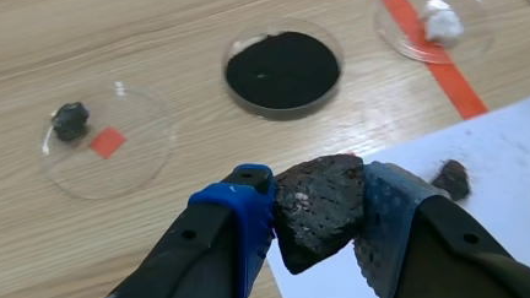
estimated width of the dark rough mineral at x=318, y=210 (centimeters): 2.4
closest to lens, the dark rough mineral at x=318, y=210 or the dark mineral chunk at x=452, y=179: dark rough mineral
